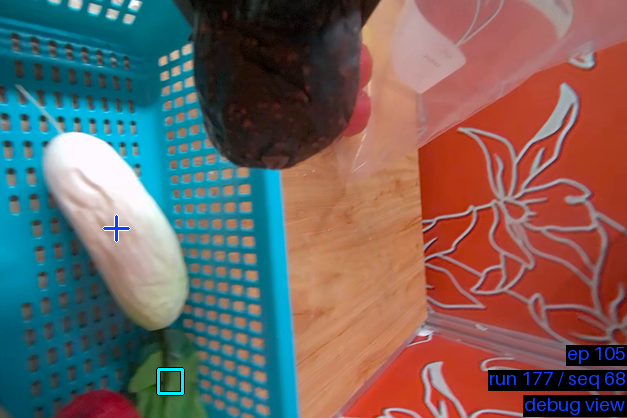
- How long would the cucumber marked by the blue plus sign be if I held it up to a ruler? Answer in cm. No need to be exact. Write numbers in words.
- Thirteen centimetres.
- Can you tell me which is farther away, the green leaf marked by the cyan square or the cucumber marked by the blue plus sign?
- The green leaf.
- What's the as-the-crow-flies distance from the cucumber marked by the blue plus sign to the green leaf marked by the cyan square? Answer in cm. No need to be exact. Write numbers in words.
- Eleven centimetres.
